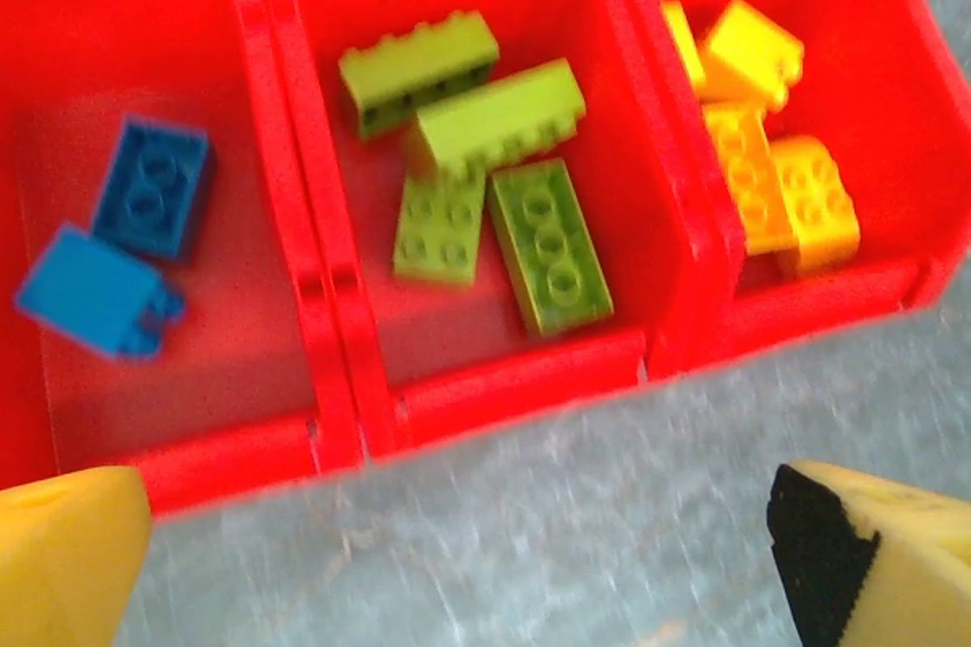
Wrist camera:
In which direction, rightward or leftward from the camera, would a sideways sweep of the lime green brick at (x=559, y=283) bring it into contact with the orange-yellow brick at (x=821, y=212)? Rightward.
To push the lime green brick at (x=559, y=283) toward the gripper, which side of it should your hand go on, left or right, as seen from the camera? Right.
